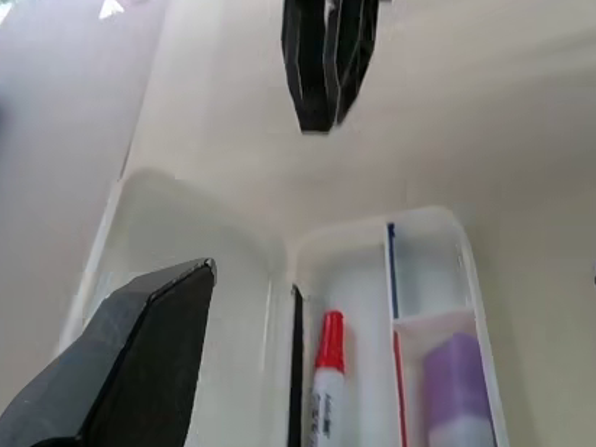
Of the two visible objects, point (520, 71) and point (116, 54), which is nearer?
point (520, 71)

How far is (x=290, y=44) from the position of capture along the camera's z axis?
0.812 ft

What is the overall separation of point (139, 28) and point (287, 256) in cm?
36.0

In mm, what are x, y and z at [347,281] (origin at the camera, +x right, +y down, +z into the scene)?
(25, 29, 280)

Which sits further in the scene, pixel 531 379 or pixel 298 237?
pixel 298 237

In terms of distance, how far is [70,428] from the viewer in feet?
0.199

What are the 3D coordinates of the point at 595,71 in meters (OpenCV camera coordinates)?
(0.170, -0.088, 0.314)

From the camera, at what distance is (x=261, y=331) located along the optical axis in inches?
10.36

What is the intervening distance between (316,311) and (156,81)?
294 millimetres

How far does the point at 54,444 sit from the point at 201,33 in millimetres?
496

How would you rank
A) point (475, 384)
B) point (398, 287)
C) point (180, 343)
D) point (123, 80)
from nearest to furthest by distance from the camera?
point (180, 343), point (475, 384), point (398, 287), point (123, 80)

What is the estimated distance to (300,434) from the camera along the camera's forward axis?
23.5 centimetres

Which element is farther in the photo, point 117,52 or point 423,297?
point 117,52

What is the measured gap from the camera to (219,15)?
527mm

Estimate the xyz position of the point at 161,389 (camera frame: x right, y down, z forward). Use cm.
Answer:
(-1.8, 2.2, 7.8)

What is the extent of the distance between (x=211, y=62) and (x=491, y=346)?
1.108 feet

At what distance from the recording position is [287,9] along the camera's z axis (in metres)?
0.242

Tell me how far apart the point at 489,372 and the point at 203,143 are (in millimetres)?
261

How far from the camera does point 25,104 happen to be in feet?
1.792

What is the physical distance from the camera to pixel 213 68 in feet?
1.539

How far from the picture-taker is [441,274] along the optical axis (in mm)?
264

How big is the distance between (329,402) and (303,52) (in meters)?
0.148

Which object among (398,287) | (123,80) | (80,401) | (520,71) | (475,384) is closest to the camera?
(80,401)
